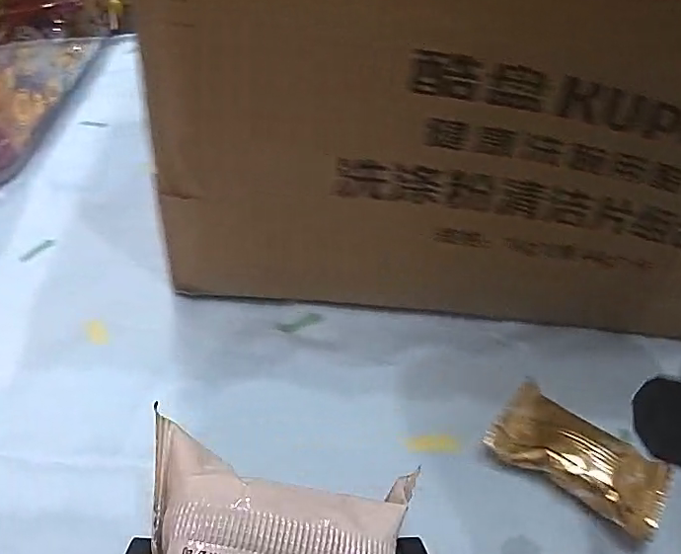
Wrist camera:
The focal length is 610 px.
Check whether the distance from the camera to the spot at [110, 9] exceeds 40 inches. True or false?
false
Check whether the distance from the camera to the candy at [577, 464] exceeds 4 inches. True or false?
true
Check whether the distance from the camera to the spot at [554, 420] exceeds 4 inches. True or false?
true
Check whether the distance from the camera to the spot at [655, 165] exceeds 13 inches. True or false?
false
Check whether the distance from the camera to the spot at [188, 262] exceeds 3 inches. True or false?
true
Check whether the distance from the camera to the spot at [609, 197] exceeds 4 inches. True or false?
true
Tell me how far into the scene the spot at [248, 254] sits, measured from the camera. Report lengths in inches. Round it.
around 7 inches
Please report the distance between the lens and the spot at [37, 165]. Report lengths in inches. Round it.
around 10 inches
